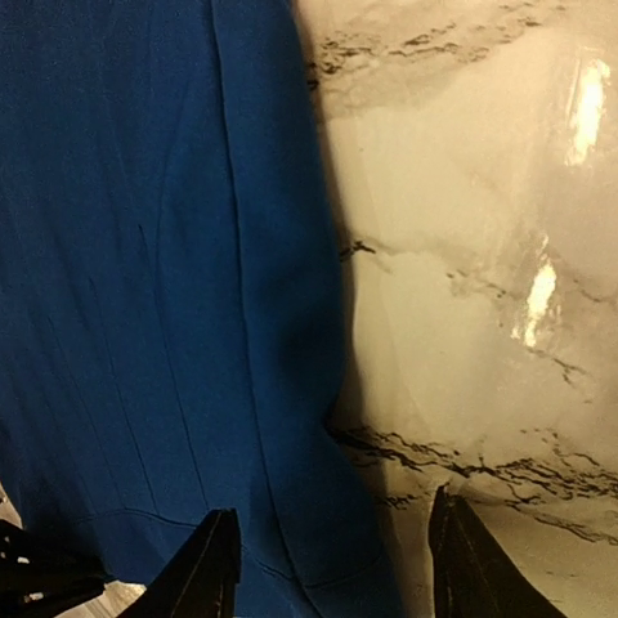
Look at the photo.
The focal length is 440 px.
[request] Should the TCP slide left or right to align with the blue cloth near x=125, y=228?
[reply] I'm going with left.
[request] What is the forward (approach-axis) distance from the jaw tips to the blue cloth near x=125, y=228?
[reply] 3.5 in ahead.
